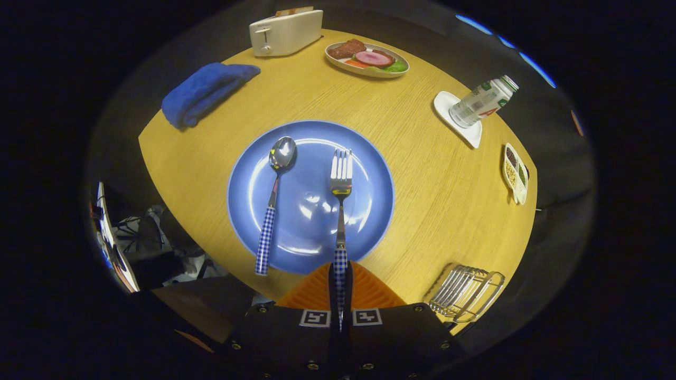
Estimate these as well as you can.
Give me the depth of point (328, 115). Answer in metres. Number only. 0.248
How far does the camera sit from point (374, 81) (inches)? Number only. 11.0
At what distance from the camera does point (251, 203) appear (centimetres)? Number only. 20.1
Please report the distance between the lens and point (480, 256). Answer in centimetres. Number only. 23.8
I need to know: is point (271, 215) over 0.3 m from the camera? No
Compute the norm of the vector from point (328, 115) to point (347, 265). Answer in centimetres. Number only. 24.5
